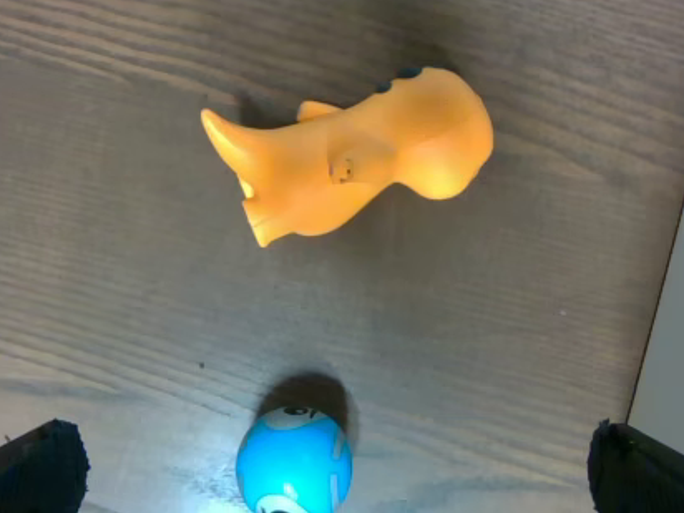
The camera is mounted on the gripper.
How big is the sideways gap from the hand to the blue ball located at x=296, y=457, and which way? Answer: Probably 0.016 meters to the left.
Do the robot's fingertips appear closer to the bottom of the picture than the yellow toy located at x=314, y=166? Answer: Yes.
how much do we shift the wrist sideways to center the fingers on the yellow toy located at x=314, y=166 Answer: Approximately 0.008 meters to the left.
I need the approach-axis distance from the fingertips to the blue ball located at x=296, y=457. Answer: Roughly 0.116 meters ahead of the tips.
